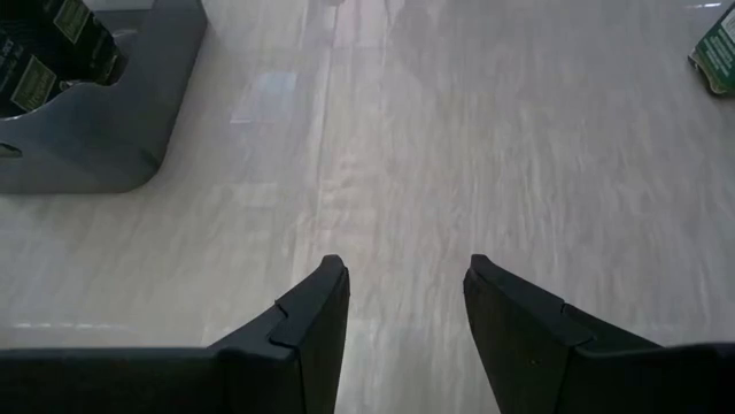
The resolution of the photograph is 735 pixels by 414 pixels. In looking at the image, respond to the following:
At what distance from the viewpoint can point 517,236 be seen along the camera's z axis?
21.6 cm

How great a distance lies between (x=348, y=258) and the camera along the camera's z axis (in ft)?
0.731

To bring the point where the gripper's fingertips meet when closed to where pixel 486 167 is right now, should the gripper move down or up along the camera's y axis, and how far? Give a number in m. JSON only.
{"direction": "up", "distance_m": 0.047}

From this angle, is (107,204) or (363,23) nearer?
(107,204)

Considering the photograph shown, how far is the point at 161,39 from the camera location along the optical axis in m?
0.247

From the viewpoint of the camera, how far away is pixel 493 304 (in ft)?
0.277

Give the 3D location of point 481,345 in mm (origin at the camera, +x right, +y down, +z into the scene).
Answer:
(27, 33, 92)

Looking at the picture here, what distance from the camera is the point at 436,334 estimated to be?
202 millimetres

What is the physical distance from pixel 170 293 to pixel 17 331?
8.6 cm

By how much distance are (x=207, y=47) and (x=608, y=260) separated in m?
0.338

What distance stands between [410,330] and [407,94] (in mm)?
165

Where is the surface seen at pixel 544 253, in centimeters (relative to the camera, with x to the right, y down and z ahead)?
(9.9, 2.4, 21.0)

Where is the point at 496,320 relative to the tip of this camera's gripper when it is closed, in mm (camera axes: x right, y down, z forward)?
(18, 5, -27)

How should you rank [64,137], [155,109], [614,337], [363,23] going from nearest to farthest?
[614,337] < [64,137] < [155,109] < [363,23]

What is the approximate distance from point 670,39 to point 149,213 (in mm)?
387

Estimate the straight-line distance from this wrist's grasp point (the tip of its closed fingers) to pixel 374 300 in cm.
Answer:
10.7

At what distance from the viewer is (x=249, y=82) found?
0.959 feet

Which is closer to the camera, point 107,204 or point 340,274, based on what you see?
point 340,274

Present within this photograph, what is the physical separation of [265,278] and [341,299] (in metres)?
0.145

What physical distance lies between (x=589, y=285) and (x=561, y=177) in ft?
0.222

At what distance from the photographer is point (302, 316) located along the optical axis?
0.227 feet

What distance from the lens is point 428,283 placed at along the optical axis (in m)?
0.213

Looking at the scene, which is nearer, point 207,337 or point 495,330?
point 495,330

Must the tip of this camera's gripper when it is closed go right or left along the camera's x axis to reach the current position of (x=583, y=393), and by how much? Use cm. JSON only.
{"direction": "right", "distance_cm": 2.1}

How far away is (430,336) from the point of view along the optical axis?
202 millimetres

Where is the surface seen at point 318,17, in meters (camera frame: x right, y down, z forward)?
(-0.046, -0.169, 0.324)

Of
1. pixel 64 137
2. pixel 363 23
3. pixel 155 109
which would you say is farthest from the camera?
pixel 363 23
